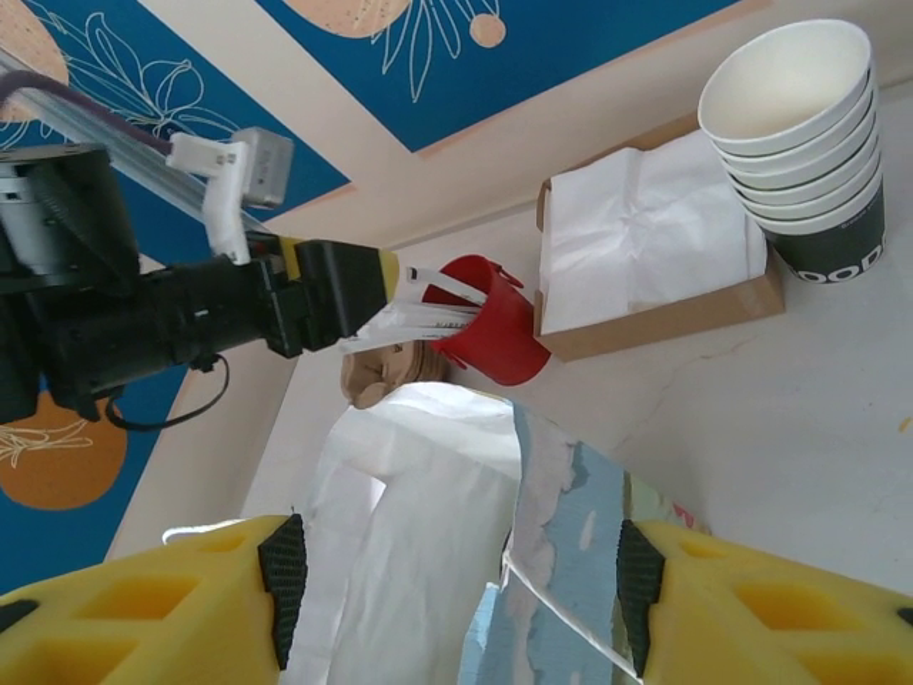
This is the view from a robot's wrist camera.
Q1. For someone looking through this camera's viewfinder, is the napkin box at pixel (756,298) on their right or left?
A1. right

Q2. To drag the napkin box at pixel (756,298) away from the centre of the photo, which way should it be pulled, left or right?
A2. right

